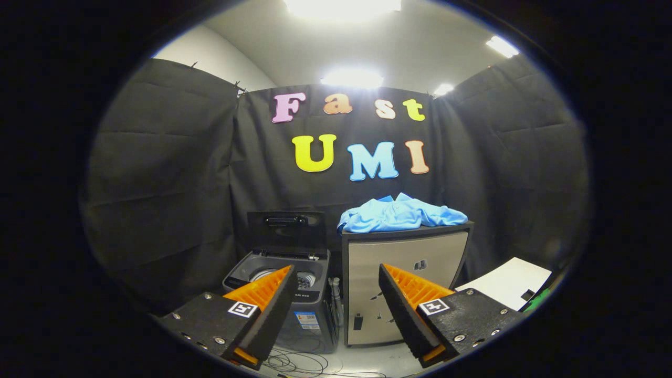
Question: In three-dimensional space, how far apart are the cabinet seen at [407, 262] and the washer seen at [316, 270]?
Answer: 37.7 centimetres

Question: Distance of the washer seen at [316, 270] from the lens?
Answer: 62.8 centimetres

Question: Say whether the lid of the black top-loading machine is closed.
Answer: No, it is open.

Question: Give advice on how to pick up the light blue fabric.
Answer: Pinch a raised fold between the gripper's fingers and lift slowly so the fabric doesn't slip or snag.

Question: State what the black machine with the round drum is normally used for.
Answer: Washing clothes.

Question: Are the camera and the blue shirt seen at [400, 214] more than 27 centimetres apart? (yes/no)
Answer: Yes

